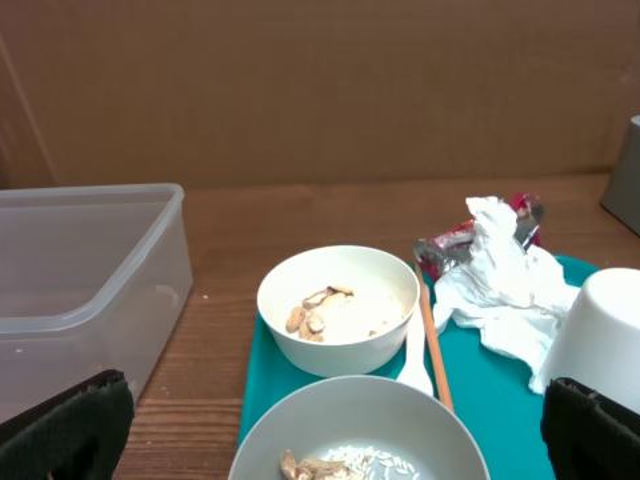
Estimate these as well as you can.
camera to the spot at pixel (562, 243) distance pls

around 440 mm

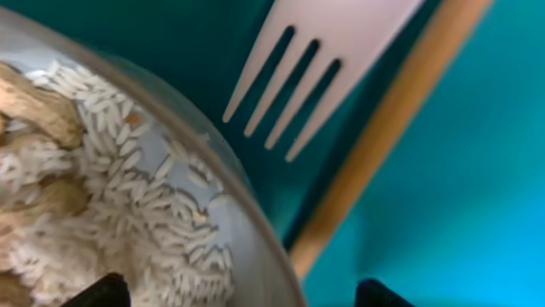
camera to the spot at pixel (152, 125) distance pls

around 86 mm

